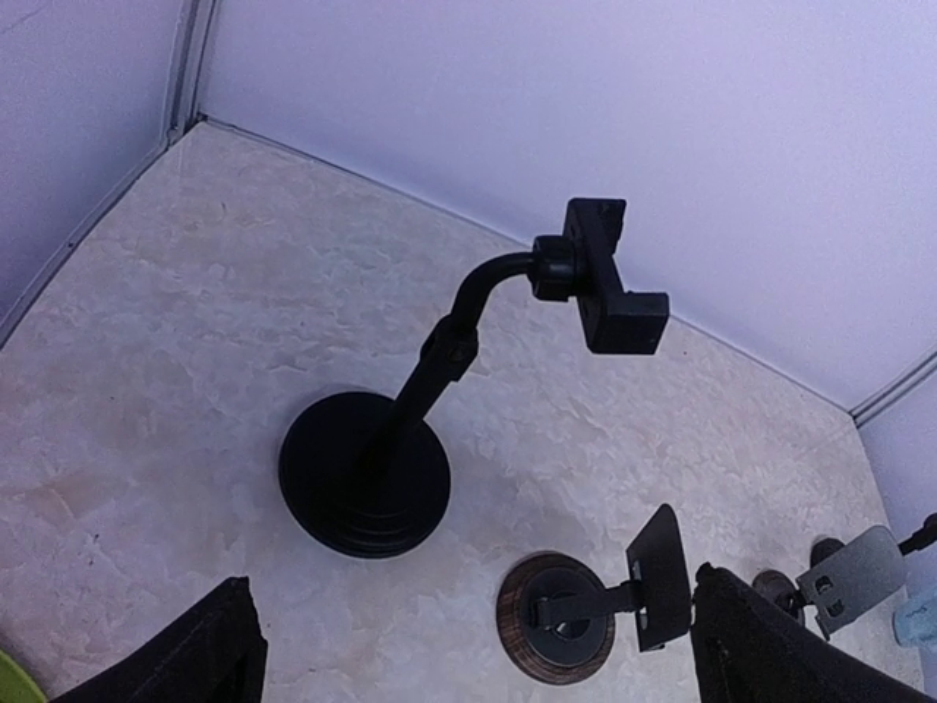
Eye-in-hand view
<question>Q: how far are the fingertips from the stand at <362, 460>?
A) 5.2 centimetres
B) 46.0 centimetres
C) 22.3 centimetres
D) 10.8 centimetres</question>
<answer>C</answer>
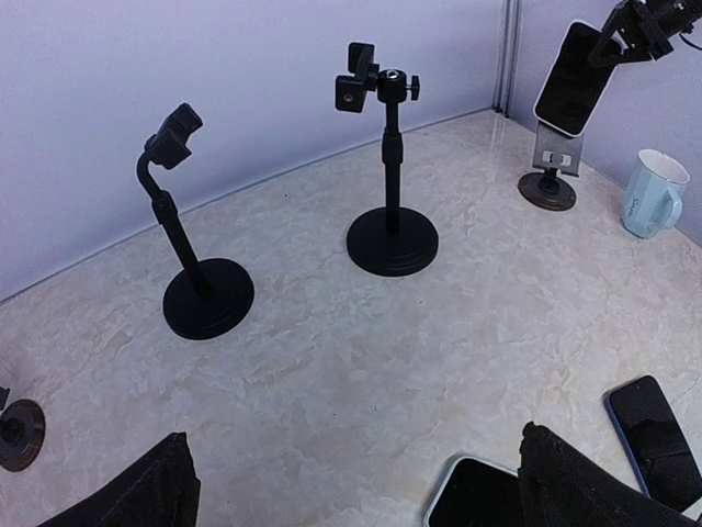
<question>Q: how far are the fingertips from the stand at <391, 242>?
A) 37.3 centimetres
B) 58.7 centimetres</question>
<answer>A</answer>
